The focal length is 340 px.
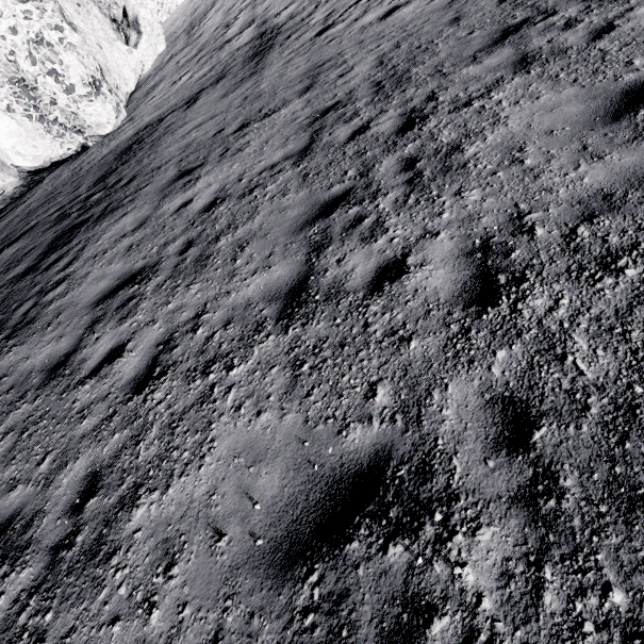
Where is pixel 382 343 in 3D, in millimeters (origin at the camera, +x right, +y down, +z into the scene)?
(590, 205, 3304)

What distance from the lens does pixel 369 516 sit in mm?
2433

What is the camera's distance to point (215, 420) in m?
3.51

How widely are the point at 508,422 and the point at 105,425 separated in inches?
169

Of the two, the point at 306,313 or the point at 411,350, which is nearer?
the point at 411,350

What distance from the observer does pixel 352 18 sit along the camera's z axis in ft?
41.3

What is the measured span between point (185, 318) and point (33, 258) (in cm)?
838

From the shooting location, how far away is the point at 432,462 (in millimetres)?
2491

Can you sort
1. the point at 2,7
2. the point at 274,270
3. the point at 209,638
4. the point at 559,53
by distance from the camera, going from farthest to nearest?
the point at 2,7
the point at 559,53
the point at 274,270
the point at 209,638

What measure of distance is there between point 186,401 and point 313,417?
161 cm

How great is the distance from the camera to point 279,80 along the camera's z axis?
11.3 m

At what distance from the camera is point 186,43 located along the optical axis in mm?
24118

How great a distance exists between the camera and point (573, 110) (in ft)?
14.5

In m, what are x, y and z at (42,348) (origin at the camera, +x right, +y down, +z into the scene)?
(-4.90, 0.46, 6.03)

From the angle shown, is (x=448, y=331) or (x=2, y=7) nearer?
(x=448, y=331)

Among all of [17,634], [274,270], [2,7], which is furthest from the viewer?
[2,7]

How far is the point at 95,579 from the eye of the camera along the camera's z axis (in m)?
2.95

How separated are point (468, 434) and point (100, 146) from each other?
22043mm

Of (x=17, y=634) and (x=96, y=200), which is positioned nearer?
(x=17, y=634)

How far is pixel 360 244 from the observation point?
14.4 feet

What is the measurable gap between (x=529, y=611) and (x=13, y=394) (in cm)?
699

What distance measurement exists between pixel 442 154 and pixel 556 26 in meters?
4.14

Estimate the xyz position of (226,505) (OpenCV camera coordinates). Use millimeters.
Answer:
(-807, 1542, 2905)
